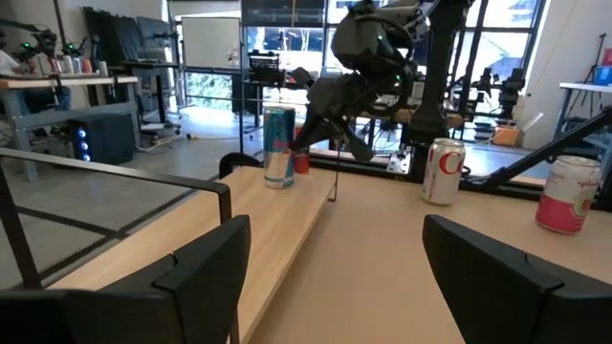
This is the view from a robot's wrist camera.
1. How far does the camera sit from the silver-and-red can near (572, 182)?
approx. 48.8 cm
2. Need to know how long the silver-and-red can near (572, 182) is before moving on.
approx. 12.5 cm
